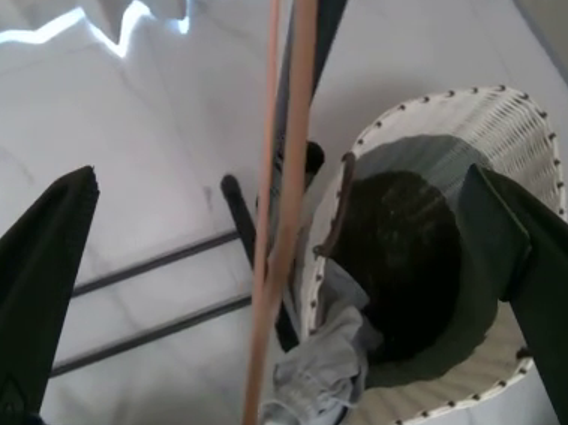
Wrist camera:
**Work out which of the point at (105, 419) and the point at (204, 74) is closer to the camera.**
The point at (105, 419) is closest.

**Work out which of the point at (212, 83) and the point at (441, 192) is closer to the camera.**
The point at (441, 192) is closest.

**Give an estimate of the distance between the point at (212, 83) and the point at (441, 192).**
About 568 millimeters.

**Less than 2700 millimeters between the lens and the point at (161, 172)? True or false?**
true

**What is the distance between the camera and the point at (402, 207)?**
I'd estimate 1049 millimeters.

